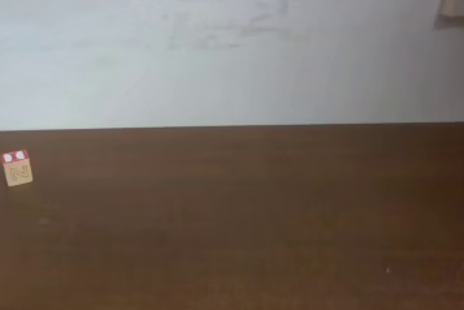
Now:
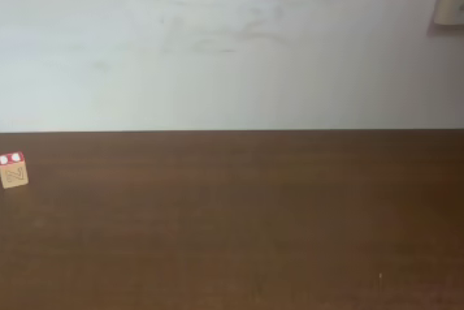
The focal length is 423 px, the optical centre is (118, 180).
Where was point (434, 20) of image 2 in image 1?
[442, 11]
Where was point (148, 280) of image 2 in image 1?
[154, 277]
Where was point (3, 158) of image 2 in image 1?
[7, 156]
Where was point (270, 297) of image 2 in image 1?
[277, 293]
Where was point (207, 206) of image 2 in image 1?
[212, 202]
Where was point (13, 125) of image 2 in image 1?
[17, 123]
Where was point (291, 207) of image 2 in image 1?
[297, 203]
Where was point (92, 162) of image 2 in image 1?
[97, 159]
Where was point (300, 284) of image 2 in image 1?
[307, 280]
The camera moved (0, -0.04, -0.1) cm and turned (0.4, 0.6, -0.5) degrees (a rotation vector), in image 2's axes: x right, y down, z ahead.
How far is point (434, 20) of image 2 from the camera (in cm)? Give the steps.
In image 1: (442, 11)
Lens distortion: too large to triangulate
Depth ≈ 52.5 cm
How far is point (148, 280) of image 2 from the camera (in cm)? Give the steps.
In image 1: (154, 277)
Lens distortion: small
With the camera's turn undone = (154, 277) rotated by (-0.4, -0.6, 0.5) degrees = (149, 280)
Shift in x = 149 - 148 = 1 px, too small to triangulate
Depth ≈ 35.3 cm
